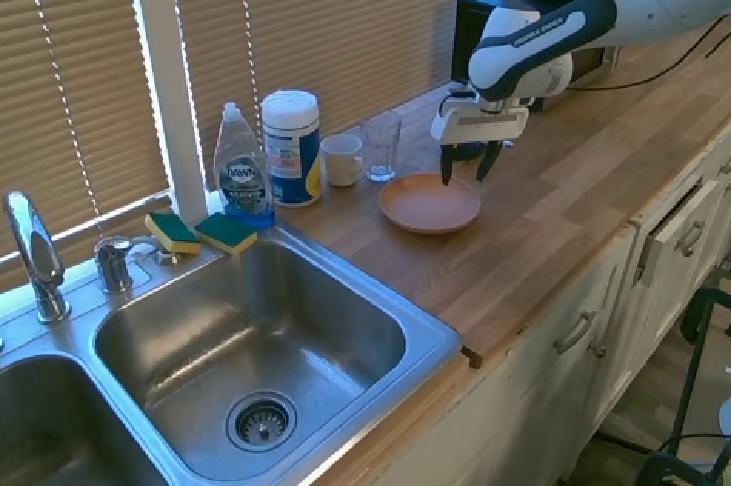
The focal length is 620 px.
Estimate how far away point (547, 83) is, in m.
0.973
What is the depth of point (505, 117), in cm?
114.8
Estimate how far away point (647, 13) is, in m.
0.782
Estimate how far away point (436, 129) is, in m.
1.103
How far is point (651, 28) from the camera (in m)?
0.792
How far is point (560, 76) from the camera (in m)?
0.979
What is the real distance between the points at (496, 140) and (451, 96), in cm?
16.0
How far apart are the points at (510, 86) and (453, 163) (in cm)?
25.5
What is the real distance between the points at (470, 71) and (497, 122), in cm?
20.8
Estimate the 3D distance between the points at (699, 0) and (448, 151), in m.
0.496
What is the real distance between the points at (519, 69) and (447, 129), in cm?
21.8
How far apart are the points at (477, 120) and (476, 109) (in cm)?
2.7
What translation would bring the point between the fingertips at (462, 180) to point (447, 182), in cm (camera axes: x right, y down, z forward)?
-3.6, 0.2, -3.3
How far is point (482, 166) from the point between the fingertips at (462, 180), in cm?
4.9
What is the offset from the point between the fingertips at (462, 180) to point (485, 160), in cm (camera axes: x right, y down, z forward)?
4.4, -3.9, -0.5
